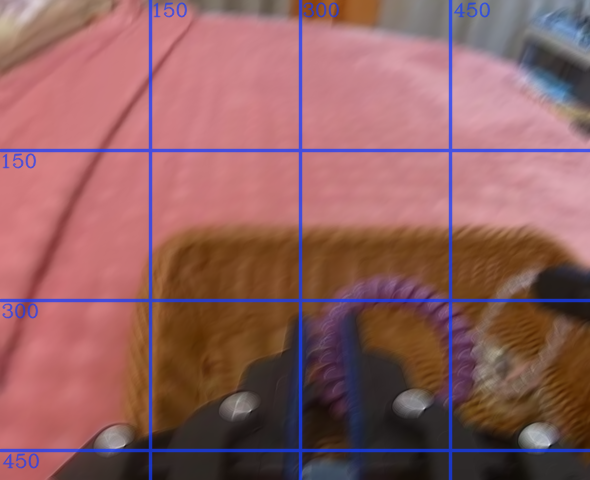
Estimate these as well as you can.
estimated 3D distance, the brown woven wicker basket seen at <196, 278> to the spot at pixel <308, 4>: 1792 millimeters
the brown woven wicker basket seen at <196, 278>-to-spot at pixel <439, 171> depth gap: 222 millimeters
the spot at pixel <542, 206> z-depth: 416 millimeters
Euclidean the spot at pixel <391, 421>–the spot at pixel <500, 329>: 224 millimeters
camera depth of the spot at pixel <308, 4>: 1638 millimeters
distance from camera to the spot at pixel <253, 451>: 71 millimeters
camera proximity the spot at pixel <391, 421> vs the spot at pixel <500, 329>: The spot at pixel <391, 421>
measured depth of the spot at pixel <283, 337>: 241 millimeters
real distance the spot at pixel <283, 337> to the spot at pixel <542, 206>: 360 millimeters
